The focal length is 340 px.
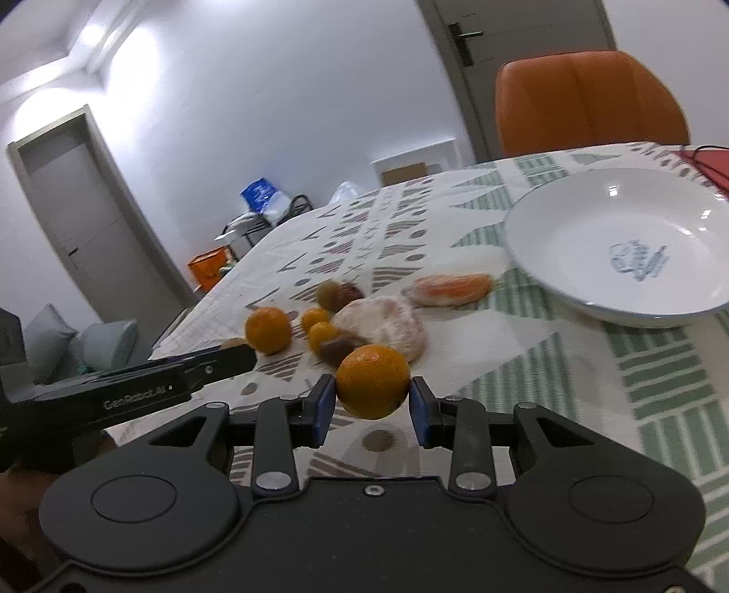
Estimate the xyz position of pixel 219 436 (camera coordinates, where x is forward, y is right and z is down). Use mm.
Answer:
(74, -38, 34)

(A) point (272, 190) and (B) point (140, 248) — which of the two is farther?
(B) point (140, 248)

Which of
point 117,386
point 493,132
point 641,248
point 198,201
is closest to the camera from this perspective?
point 117,386

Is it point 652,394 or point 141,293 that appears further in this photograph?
point 141,293

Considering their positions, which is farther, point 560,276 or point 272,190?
point 272,190

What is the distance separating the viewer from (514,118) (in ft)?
1.859

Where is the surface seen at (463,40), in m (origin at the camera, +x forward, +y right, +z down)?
(1.191, 0.412, -1.198)

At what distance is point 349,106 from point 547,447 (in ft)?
6.004

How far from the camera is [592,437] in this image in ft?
0.211

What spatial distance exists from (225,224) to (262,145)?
718mm

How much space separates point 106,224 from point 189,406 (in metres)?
2.649

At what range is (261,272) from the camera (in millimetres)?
459

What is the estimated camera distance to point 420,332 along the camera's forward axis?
226 mm

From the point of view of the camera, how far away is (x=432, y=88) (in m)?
1.395

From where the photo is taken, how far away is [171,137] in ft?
6.231

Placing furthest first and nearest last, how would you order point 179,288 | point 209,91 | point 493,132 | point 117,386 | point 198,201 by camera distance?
point 179,288
point 198,201
point 209,91
point 493,132
point 117,386

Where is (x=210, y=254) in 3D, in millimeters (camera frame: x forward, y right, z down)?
(2341, -1231, -348)

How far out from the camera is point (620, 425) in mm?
126

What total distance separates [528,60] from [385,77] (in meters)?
1.061

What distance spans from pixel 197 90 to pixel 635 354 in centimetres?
238.9

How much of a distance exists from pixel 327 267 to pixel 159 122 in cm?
242.1

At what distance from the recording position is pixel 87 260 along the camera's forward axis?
1.812m

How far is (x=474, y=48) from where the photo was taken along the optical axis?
120.3 centimetres
